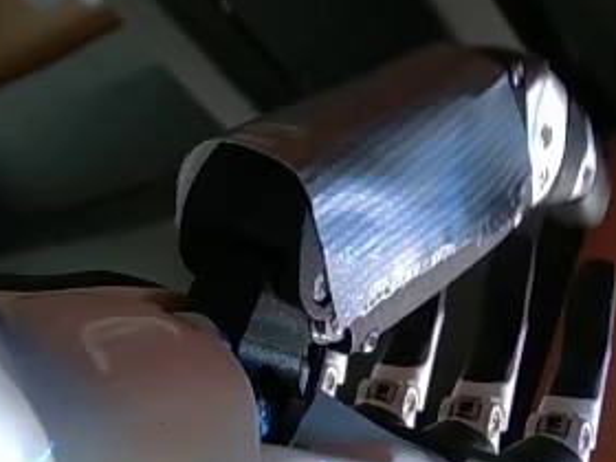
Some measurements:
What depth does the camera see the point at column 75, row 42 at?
That's 3.38 metres.
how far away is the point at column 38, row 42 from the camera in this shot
The point at column 38, row 42 sits about 3.46 metres away.
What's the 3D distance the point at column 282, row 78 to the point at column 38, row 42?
Around 1.07 metres, point to point.
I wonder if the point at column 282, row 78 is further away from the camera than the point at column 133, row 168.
Nope.
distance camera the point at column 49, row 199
Somewhere near 4.20 metres.
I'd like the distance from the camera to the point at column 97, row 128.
It's roughly 3.68 metres from the lens.
